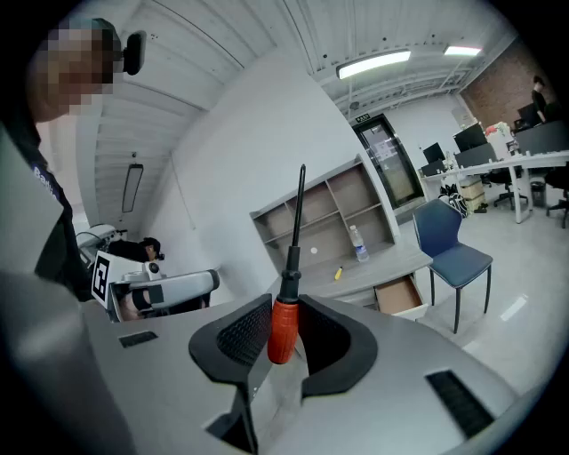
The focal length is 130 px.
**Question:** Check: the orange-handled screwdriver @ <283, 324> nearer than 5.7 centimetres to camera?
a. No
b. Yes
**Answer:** a. No

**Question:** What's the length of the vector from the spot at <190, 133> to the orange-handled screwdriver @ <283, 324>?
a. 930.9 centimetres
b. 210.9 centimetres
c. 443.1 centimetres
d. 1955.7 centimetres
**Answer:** b. 210.9 centimetres

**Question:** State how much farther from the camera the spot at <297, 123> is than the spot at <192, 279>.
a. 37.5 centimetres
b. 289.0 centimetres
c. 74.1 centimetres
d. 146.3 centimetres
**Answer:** c. 74.1 centimetres

